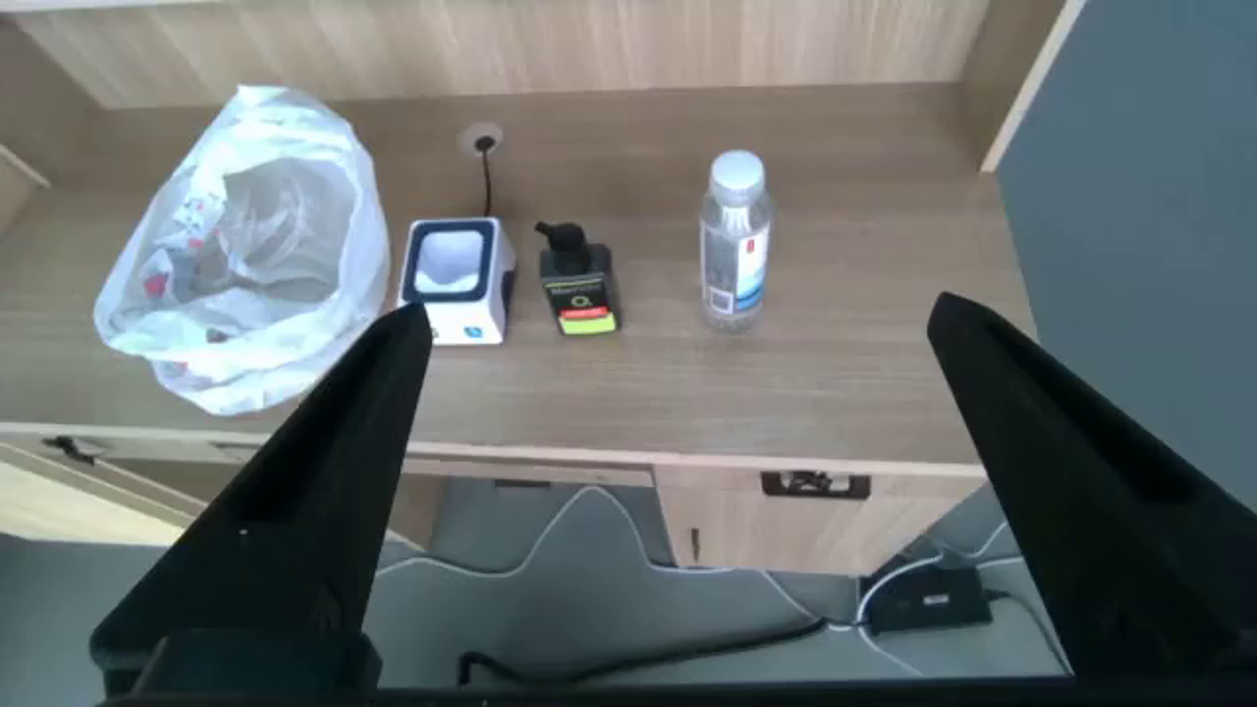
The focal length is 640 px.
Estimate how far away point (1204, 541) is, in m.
0.07
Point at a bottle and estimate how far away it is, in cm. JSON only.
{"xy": [735, 218], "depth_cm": 46.8}
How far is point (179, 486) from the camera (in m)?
1.03
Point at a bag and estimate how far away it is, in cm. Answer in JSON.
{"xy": [242, 295], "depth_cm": 63.2}
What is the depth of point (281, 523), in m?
0.08
